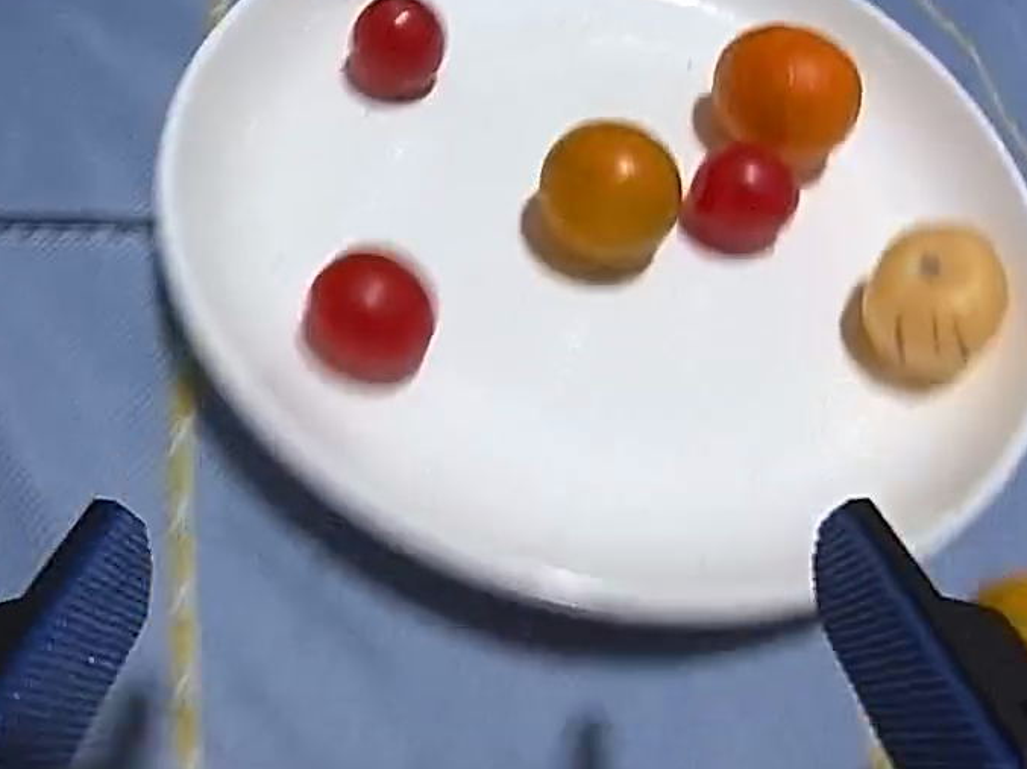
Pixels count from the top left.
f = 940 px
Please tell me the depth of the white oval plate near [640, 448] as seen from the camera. 22.6 centimeters
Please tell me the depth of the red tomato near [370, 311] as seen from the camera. 21.2 centimeters
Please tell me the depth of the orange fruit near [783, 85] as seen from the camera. 26.4 centimeters
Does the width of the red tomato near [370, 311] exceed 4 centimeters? no
